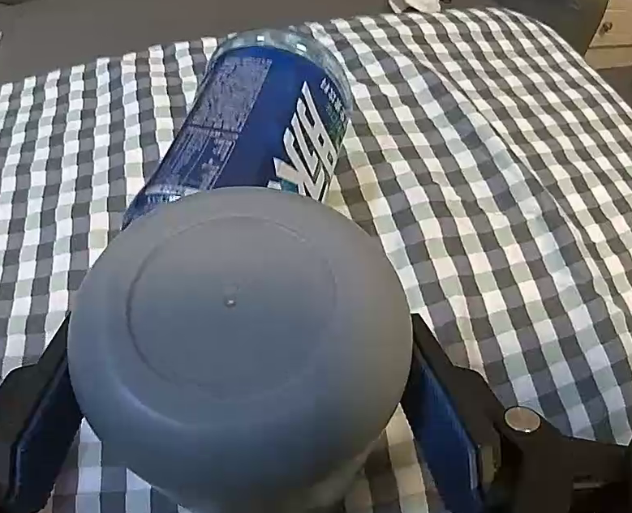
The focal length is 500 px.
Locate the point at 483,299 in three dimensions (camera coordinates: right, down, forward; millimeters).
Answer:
(71, 19, 204)

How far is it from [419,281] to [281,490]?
0.14m

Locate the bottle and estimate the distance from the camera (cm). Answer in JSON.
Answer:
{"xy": [254, 131], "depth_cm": 16.6}

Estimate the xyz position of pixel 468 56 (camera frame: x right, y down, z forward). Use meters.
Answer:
(0.106, -0.130, 0.307)

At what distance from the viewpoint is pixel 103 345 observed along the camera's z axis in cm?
8.1

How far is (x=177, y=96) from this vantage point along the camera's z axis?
27.4 centimetres

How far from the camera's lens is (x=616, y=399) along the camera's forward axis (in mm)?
175

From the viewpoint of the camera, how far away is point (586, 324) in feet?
0.64

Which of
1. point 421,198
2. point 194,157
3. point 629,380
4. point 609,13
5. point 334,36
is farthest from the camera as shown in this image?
point 609,13

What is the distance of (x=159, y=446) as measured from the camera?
0.08m

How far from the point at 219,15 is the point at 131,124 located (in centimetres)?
54.1

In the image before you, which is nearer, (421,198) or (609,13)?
(421,198)

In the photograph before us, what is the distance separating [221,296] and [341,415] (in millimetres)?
29

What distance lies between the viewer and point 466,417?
84 millimetres

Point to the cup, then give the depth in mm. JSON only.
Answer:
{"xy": [238, 351], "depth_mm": 82}

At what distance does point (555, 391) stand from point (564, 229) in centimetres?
7.8

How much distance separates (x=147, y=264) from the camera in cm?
9.0

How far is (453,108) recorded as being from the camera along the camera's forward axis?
264mm

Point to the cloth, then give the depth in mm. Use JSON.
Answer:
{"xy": [506, 204], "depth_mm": 232}

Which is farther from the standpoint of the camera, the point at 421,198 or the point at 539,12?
the point at 539,12
